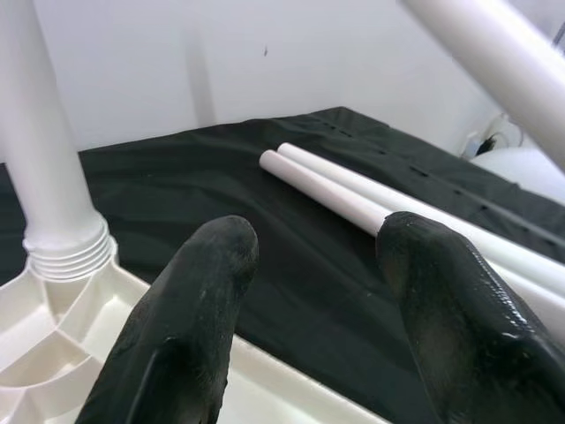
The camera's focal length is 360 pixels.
Of the spot at (271, 380) and the cloth at (305, 234), which lies nearer to the camera? Reply in plain English. The spot at (271, 380) is the nearer one.
Find the depth of the spot at (498, 55). [centimetres] Reply in plain English. 17.1 cm from the camera.
The spot at (226, 122) vs the spot at (357, 282): is the first one nearer the camera? Reply YES or NO. NO
Does the spot at (507, 62) or the spot at (89, 322) sit farther from the camera? Reply in plain English. The spot at (89, 322).
How far off is the spot at (548, 116) from whoever took this picture, in centimetres? Reply in plain English. It's roughly 16.6 cm from the lens.
Measure the straight-line distance from the cloth at (305, 234) to the spot at (89, 322). [centimetres] Reply in plain English. That's roughly 20.4 cm.
